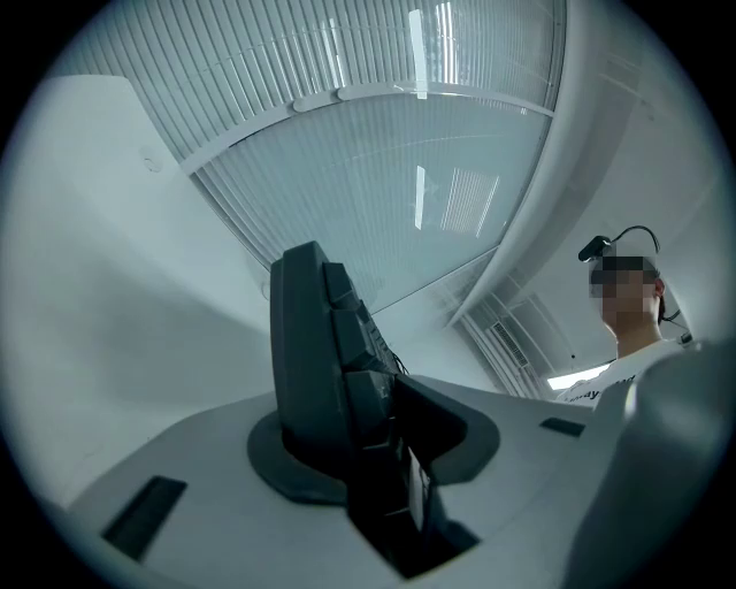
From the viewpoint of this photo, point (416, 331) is 7.6 ft away.
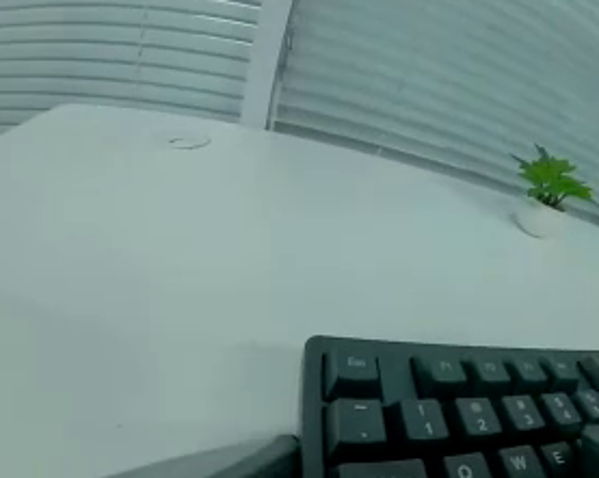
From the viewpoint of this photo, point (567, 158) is 1.3 ft away.
